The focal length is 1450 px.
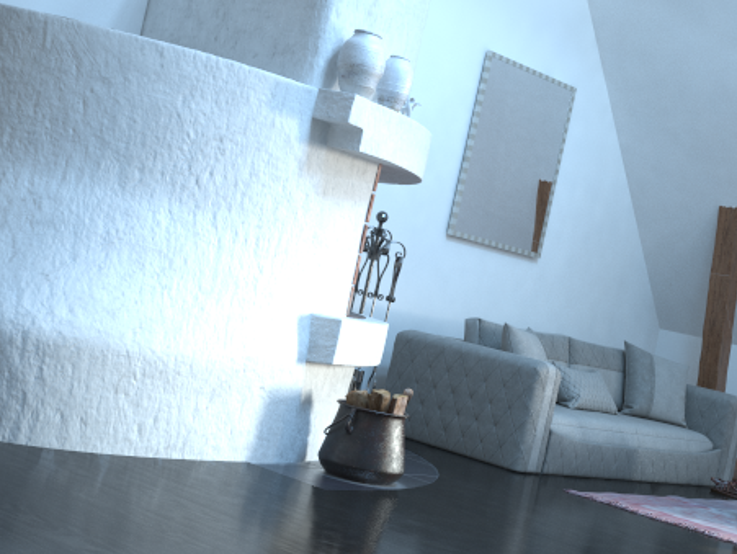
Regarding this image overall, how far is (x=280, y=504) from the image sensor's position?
522 cm

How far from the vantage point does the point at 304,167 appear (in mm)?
6180

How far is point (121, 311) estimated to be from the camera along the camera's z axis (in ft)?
18.2

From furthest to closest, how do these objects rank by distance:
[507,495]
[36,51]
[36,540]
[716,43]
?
[716,43], [507,495], [36,51], [36,540]

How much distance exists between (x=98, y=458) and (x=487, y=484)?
2281 mm

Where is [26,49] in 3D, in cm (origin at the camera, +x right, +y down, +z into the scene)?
(-132, -89, 572)

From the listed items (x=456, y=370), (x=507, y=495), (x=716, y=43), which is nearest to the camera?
(x=507, y=495)

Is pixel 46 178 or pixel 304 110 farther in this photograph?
pixel 304 110

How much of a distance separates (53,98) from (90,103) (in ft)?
0.47

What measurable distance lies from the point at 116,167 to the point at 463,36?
3641 millimetres

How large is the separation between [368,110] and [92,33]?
1.19 m

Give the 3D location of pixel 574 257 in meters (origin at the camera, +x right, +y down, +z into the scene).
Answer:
(1.44, -0.14, 10.06)

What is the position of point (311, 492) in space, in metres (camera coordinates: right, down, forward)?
(-0.22, 0.83, 5.63)

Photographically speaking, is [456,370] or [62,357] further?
[456,370]

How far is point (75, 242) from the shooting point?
5.60 m

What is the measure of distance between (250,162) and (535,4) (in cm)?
391

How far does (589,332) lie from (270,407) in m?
4.61

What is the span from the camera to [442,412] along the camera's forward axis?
818 cm

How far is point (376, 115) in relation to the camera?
6234 mm

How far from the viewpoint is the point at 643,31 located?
375 inches

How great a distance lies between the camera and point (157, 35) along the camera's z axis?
688 cm

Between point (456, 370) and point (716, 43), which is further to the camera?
point (716, 43)

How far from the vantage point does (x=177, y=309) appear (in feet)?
18.8
